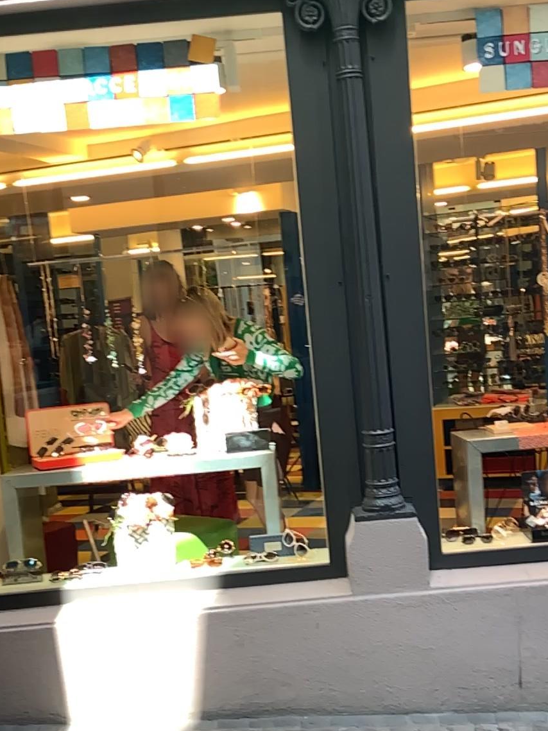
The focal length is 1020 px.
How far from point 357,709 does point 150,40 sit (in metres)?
2.64

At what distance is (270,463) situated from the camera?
4601mm

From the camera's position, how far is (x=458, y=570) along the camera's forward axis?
395 cm

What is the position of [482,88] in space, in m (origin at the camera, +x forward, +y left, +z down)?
(3.92, -0.79, -1.04)

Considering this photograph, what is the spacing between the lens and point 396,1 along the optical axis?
379cm

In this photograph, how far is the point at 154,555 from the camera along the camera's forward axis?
408cm

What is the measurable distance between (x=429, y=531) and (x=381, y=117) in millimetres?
1587

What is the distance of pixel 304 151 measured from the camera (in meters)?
3.81

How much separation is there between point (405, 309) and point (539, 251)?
3.05ft

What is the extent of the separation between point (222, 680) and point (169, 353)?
1580 millimetres

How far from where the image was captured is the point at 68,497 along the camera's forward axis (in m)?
4.65

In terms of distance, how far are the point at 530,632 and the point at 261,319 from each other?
183 centimetres

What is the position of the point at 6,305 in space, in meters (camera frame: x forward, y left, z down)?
(4.93, 1.26, -0.28)

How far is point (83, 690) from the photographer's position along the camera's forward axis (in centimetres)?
389

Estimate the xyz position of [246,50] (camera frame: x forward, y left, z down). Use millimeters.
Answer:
(3946, 99, -1175)

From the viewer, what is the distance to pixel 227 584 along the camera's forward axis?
4021 mm

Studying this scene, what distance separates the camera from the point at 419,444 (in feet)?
13.1
